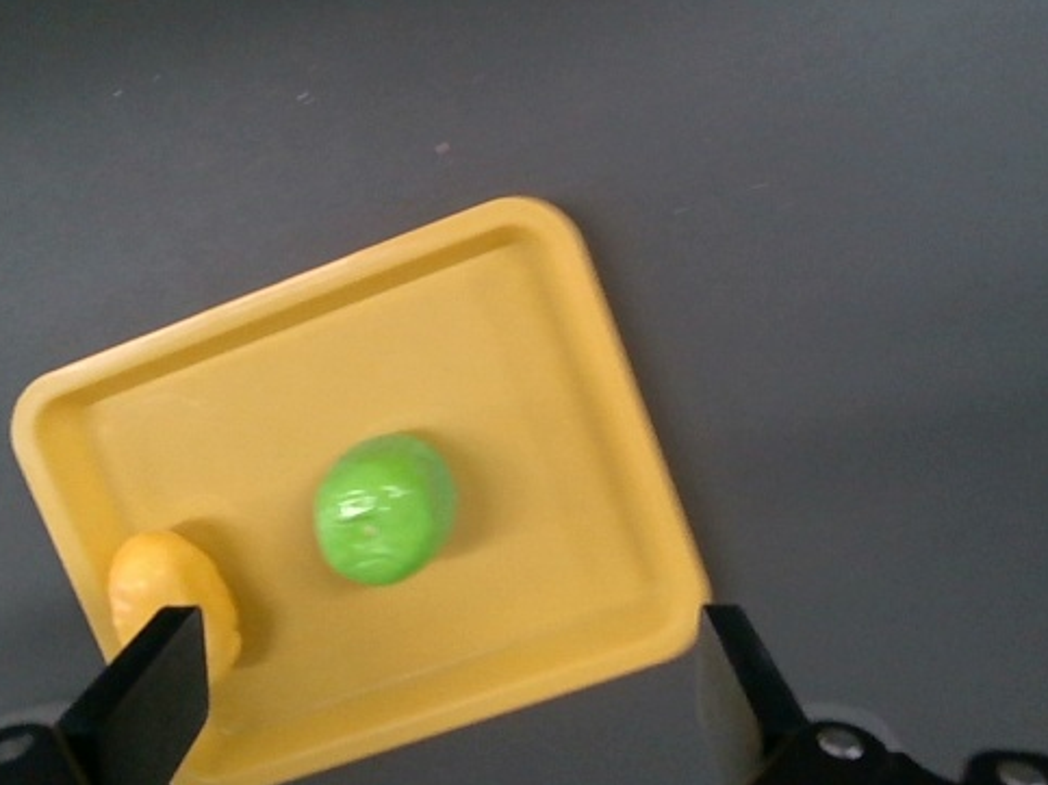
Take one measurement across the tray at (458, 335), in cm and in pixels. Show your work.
True size ≈ 25.6 cm
Edges: (275, 284), (442, 729)
Size in pixels = √((442 − 275)² + (729 − 284)²) = 475 px
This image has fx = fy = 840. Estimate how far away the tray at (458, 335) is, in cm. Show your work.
Distance = focal length × true size ÷ size in pixels = 840 × 25.6 ÷ 475 = 45.3 cm
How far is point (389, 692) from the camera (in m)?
0.47
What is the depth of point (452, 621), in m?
0.47
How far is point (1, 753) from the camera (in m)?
0.10
